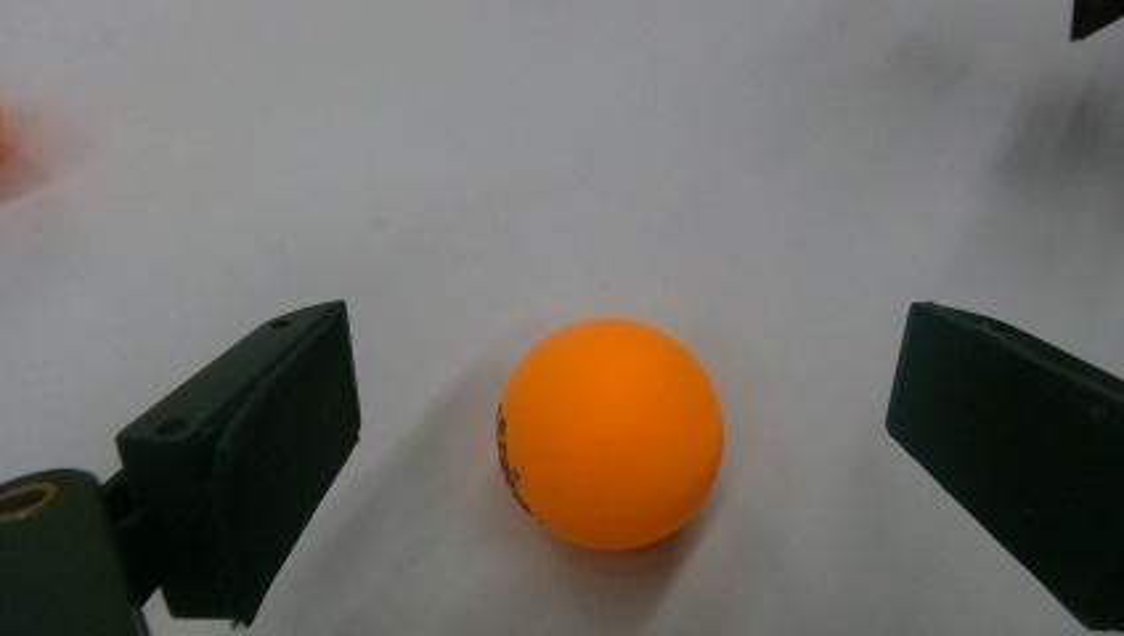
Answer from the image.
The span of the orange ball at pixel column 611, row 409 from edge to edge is 0.037m.
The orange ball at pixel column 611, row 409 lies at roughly 0.088m from the camera.
